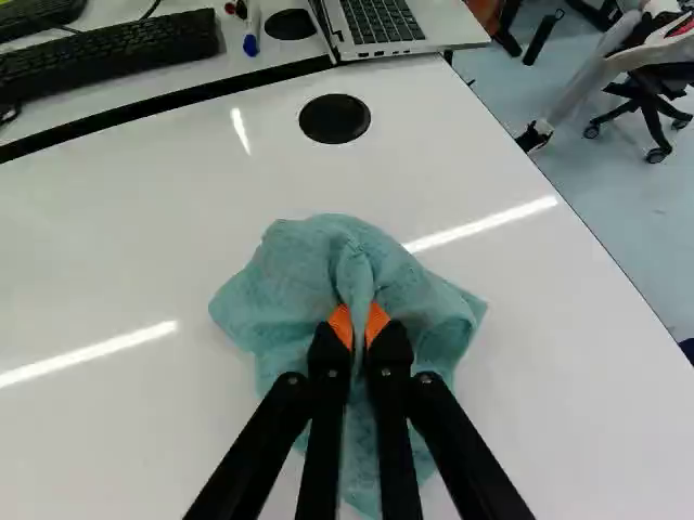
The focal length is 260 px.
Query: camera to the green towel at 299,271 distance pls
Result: Approximately 0.177m.
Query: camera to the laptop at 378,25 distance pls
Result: Approximately 0.370m.
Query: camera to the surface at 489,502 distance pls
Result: Approximately 0.078m.
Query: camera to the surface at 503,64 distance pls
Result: Approximately 1.637m.
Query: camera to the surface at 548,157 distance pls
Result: Approximately 1.328m.
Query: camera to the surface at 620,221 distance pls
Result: Approximately 1.173m.
